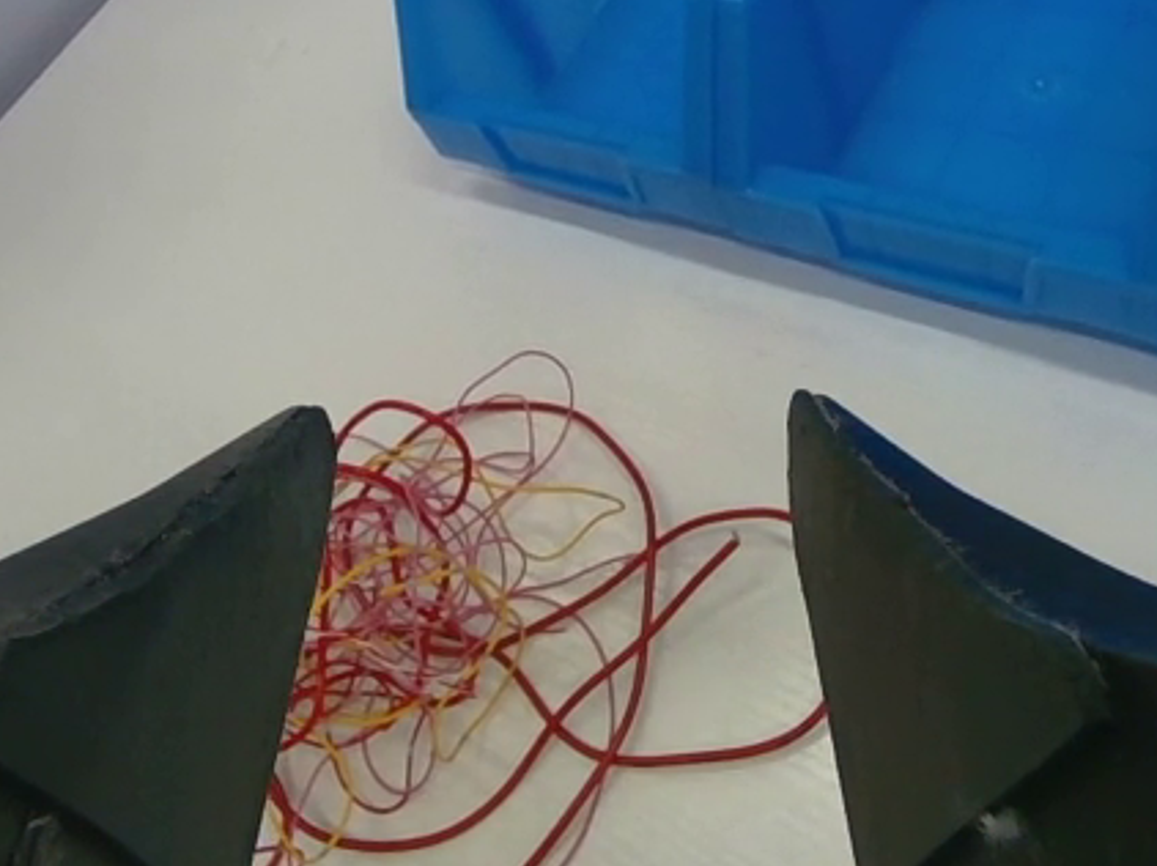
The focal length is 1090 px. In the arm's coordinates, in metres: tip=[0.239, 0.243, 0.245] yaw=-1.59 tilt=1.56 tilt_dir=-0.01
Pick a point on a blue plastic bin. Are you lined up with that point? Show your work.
Blue plastic bin: pixel (988, 4)
Spot straight below the gripper: (846, 809)
Error right in the image ~ 0.110 m
Error up in the image ~ 0.302 m
Image right, in the arm's axes = (cos(yaw), sin(yaw)) = (cos(-1.59), sin(-1.59)) = (-0.019, -1.000)
Image up, in the arm's axes = (-sin(yaw), cos(yaw)) = (1.000, -0.019)
Move = error right * image right + error up * image up = 0.110 * (-0.019, -1.000) + 0.302 * (1.000, -0.019) = (0.300, -0.116) m
Target = tip + move = (0.239, 0.243) + (0.300, -0.116) = (0.539, 0.127) m
Length of the move = sqrt(0.300**2 + (-0.116)**2) = 0.322 m
Lined up (within 0.02 m)? 0.322 >= 0.02, so no
